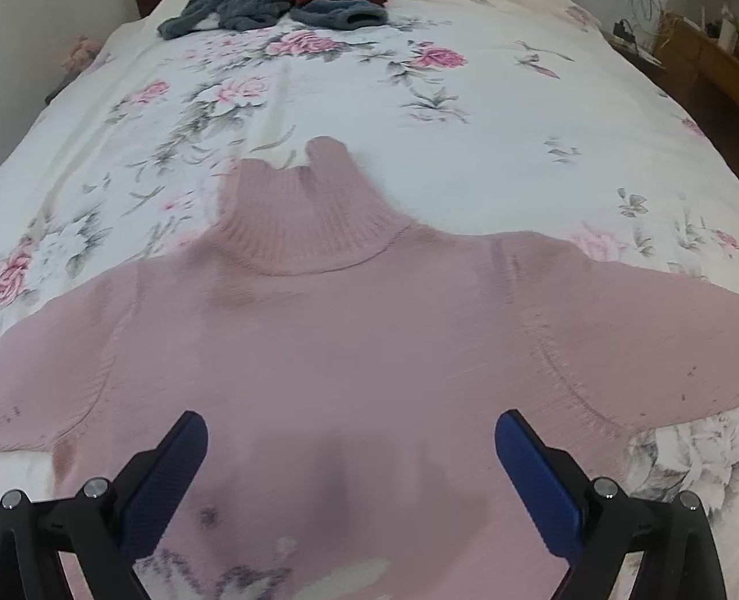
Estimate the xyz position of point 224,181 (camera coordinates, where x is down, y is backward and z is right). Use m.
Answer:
(-0.128, -0.335, -0.151)

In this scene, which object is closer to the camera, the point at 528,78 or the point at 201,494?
the point at 201,494

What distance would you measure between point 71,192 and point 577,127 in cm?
71.3

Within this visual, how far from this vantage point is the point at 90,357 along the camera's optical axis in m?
0.231

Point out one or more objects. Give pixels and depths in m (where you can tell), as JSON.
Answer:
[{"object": "floral bedspread", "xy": [493, 114], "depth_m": 0.385}, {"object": "wooden cabinet", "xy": [738, 92]}]

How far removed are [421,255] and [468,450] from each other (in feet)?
0.499

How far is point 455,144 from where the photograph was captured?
0.356 m

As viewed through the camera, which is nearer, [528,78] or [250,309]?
[250,309]

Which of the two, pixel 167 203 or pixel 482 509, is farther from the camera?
pixel 167 203

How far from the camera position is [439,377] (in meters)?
0.227

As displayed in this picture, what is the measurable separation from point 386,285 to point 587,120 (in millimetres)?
403

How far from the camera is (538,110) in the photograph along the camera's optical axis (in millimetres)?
389

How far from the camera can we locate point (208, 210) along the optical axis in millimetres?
316

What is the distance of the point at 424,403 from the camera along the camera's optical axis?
0.717 feet

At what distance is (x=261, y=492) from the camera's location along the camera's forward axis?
0.619 feet

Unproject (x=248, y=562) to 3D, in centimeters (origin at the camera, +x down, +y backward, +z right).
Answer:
(16.1, -16.2, -7.3)

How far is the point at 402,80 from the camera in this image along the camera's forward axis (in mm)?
439

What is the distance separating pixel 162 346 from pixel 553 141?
45.7cm
